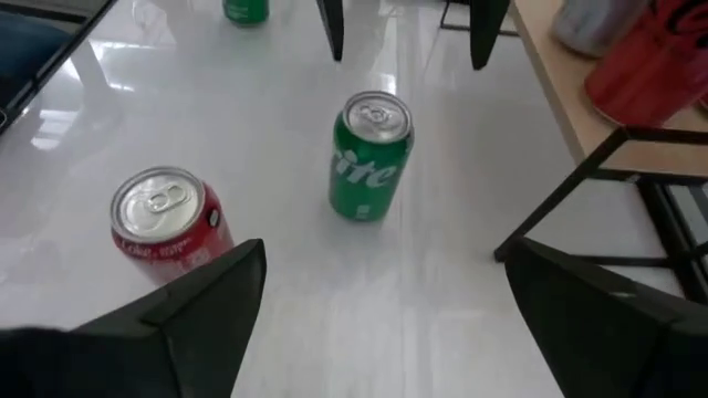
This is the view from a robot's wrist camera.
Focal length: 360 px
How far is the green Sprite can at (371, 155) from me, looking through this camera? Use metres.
I'd estimate 0.274 m.
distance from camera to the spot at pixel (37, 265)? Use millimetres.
It's about 313 mm away.
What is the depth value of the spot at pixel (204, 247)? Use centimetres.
Depth: 22.5 cm.
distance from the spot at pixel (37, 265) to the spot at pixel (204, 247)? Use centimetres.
~20.6 cm
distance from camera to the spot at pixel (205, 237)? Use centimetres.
About 22.2 cm.
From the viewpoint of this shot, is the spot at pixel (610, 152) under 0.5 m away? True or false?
True
